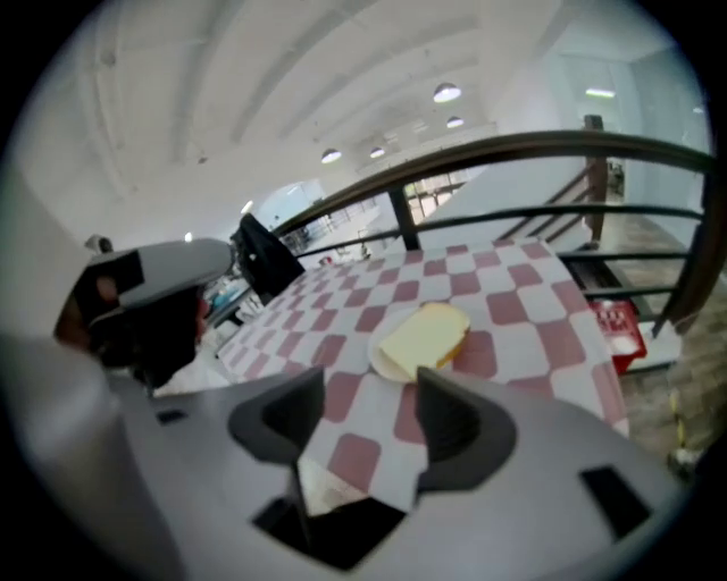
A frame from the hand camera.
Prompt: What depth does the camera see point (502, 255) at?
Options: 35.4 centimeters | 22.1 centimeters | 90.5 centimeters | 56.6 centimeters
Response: 35.4 centimeters

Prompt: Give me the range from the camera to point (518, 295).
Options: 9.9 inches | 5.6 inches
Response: 9.9 inches

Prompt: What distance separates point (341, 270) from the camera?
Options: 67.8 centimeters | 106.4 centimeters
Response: 67.8 centimeters

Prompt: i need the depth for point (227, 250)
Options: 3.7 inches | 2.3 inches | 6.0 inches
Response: 3.7 inches

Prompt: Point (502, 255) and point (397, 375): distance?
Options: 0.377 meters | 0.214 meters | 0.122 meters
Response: 0.377 meters

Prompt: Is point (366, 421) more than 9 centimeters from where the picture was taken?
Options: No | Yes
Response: Yes

